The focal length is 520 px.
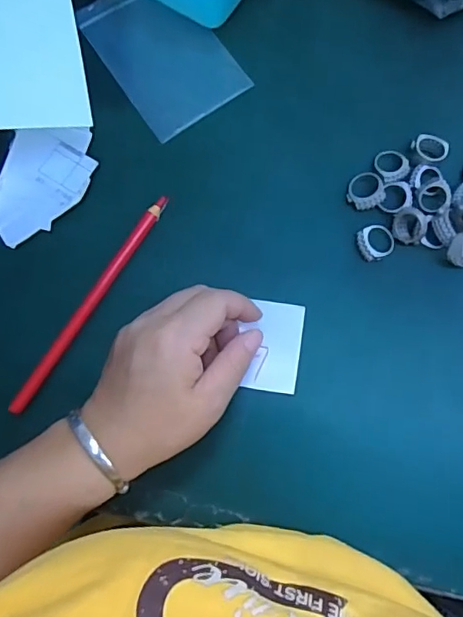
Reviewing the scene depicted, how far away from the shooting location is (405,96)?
1.175 feet

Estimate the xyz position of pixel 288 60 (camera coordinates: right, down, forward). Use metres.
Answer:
(0.042, -0.182, 0.368)

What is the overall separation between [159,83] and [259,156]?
0.296 ft

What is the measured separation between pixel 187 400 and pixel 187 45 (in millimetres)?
258

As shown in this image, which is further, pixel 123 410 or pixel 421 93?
pixel 421 93

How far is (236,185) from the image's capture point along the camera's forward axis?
1.172 ft

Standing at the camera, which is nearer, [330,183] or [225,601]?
[225,601]

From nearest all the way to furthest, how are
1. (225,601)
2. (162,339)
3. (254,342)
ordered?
(225,601), (162,339), (254,342)

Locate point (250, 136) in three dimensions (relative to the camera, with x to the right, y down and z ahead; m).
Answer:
(0.013, -0.123, 0.360)

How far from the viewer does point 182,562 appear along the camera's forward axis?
201 mm

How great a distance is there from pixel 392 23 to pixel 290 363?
10.40 inches

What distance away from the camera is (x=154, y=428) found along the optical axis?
279mm

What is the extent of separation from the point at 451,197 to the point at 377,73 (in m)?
0.109

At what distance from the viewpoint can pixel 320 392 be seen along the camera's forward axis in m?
0.330

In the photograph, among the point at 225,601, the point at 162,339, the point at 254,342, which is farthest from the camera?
the point at 254,342

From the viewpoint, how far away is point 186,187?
359 mm

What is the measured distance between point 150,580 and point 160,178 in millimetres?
252

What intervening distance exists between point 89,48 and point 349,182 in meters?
0.211

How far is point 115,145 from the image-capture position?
358 mm

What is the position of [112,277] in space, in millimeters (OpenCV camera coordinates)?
(-78, -21, 342)

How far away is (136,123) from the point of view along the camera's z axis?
14.24 inches

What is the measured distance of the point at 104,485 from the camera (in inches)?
11.06

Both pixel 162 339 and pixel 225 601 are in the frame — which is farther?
pixel 162 339
